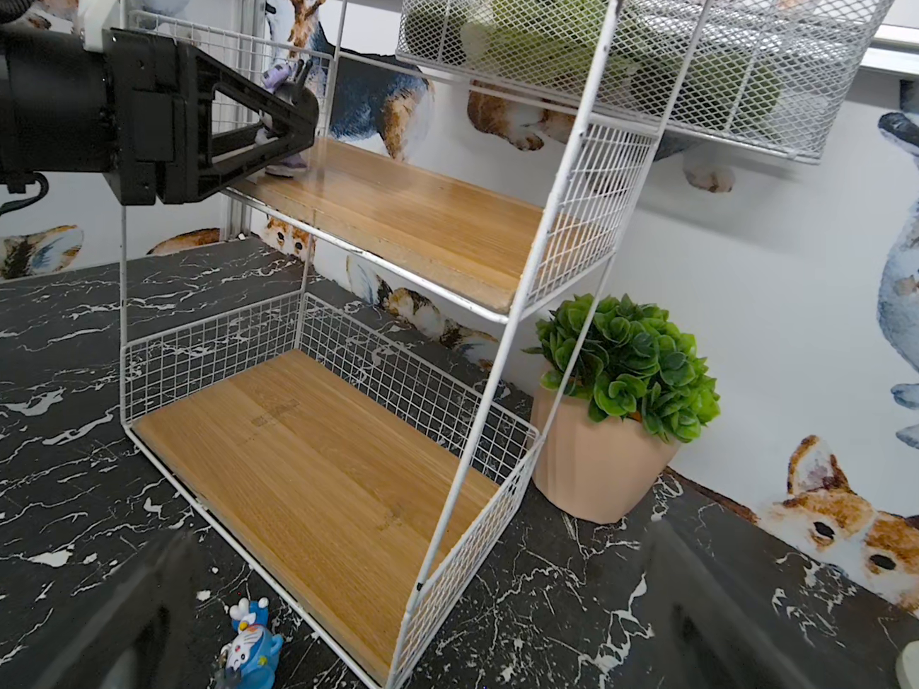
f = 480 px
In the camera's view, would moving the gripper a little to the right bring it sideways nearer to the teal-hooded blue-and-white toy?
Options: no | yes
no
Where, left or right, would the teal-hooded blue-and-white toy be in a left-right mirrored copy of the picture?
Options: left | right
right
